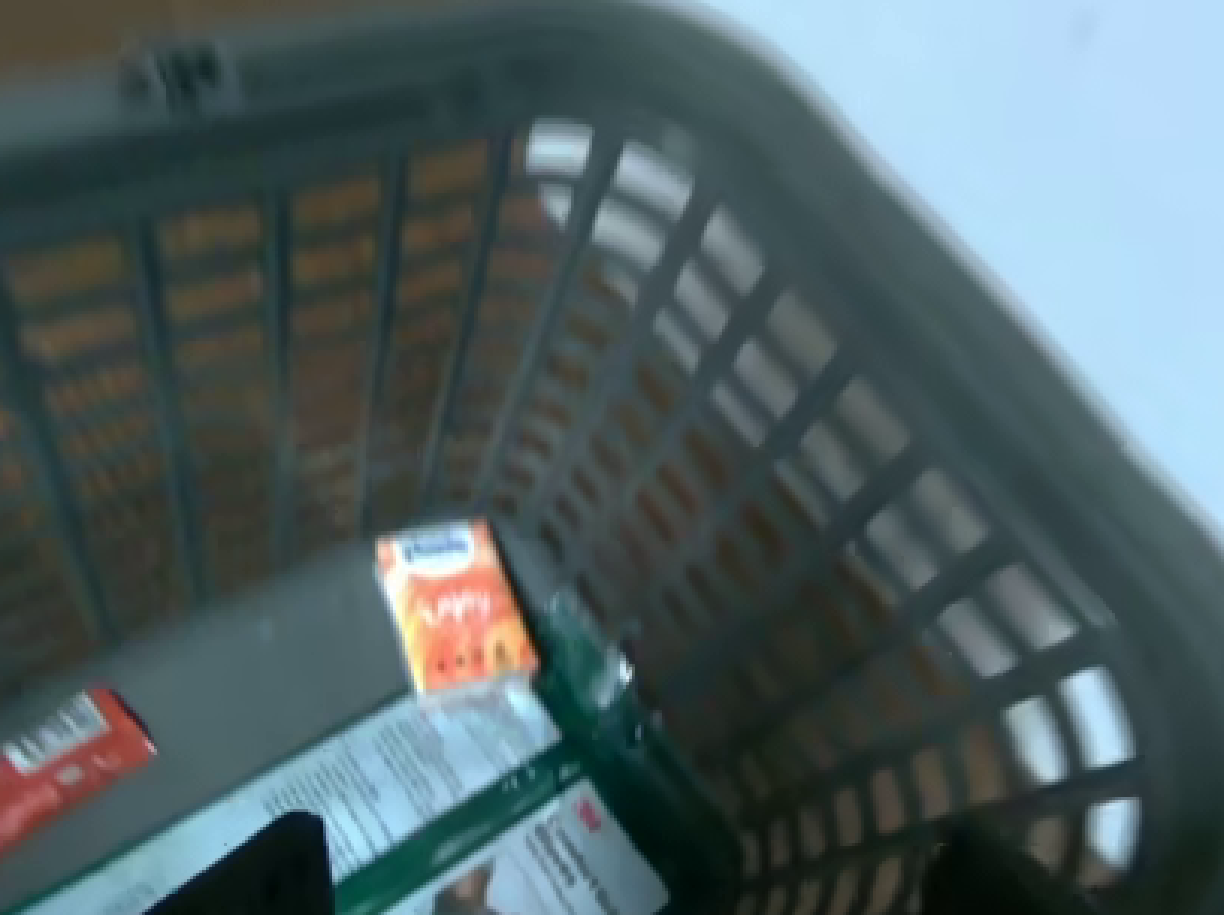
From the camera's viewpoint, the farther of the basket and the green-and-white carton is the green-and-white carton.
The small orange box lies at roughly 40.9 centimeters from the camera.
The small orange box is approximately 5.1 centimeters in width.
